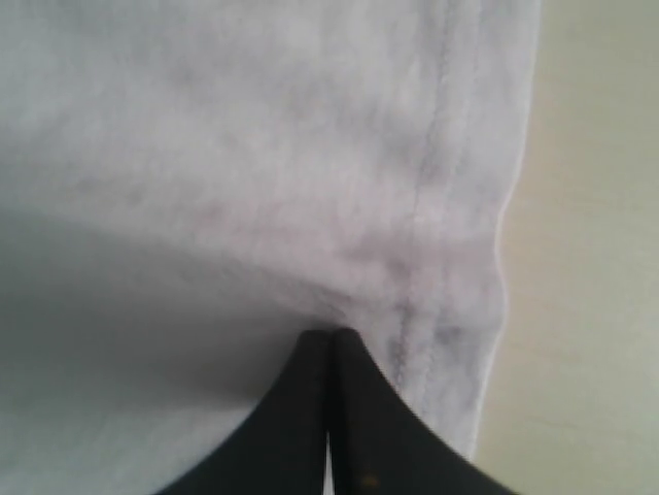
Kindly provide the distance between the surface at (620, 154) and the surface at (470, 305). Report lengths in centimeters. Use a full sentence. The 3D distance between the surface at (620, 154) and the surface at (470, 305) comes to 4.7 cm.
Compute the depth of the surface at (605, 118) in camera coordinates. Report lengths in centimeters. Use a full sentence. From where the picture was taken, the surface at (605, 118) is about 11.2 cm away.
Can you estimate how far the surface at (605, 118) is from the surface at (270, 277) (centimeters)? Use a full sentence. Going straight from the surface at (270, 277) to the surface at (605, 118) covers 8.2 cm.
